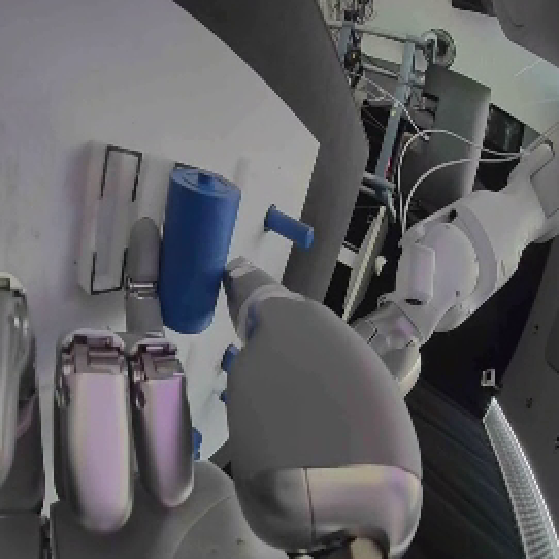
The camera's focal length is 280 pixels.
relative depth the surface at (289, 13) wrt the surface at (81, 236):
10.1 centimeters
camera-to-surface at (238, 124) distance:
18.3 centimeters
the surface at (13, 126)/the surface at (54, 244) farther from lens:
The surface at (54, 244)
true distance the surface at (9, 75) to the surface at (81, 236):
6.6 centimeters
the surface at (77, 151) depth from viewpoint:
9.0 centimeters
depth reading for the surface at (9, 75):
5.5 centimeters
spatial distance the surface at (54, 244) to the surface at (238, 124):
13.6 centimeters
